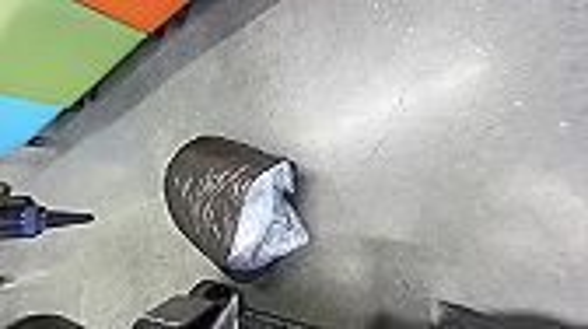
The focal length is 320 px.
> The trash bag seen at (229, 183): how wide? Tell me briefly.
Best guess: 0.288 m.
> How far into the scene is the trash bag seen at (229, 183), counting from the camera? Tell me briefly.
Around 0.677 m.
